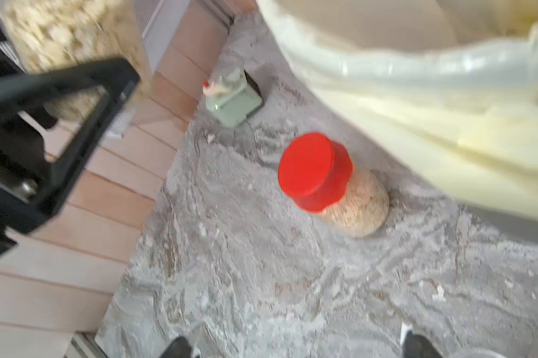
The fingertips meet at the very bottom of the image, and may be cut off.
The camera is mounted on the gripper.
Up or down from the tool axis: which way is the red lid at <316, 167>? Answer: down
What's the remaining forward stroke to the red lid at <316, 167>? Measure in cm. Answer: about 22.6 cm
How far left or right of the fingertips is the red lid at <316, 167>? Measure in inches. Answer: right: 0.4 in
